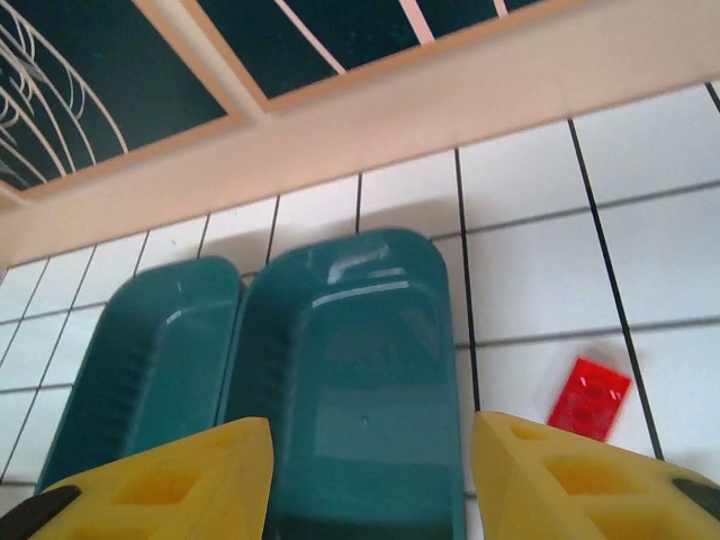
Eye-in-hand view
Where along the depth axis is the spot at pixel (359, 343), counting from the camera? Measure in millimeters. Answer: 359
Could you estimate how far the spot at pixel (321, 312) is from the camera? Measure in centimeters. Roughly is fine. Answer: 39
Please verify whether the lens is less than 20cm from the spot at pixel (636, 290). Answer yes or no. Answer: No
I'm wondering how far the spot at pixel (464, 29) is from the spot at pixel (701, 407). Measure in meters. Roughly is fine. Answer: 0.29
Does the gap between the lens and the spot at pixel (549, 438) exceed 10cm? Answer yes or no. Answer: No
